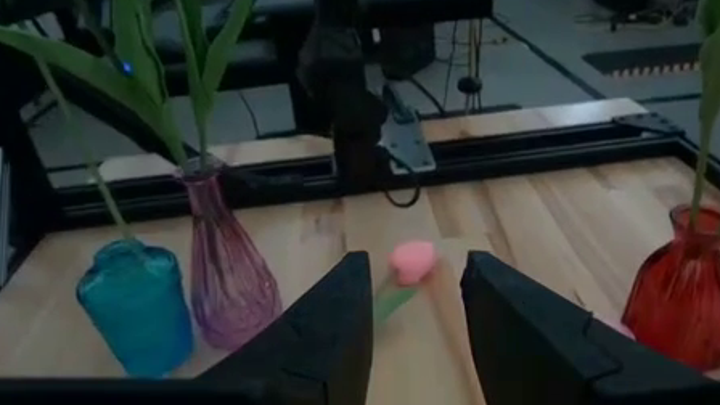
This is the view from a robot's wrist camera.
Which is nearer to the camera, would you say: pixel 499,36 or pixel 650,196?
pixel 650,196
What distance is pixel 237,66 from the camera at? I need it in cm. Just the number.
89.7
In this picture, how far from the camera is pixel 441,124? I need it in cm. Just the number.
71.2
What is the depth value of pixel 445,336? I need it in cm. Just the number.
39.6
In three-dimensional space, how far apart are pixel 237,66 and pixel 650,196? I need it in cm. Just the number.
67.1
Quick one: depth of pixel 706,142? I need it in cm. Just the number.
25.7
